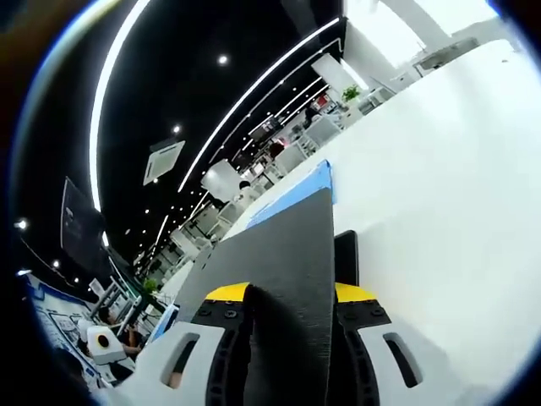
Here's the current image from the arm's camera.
When the surface at (395, 205) and the surface at (210, 183) are compared by distance to the camera, the closer is the surface at (395, 205).
In this photo, of the surface at (344, 181) and the surface at (143, 168), the one closer to the camera is the surface at (344, 181).
The z-distance from the camera to the surface at (400, 227) is 0.14 meters.
The depth at the surface at (246, 82) is 3.32 meters.
Measured from the camera, the surface at (357, 103) is 2.63 meters away.
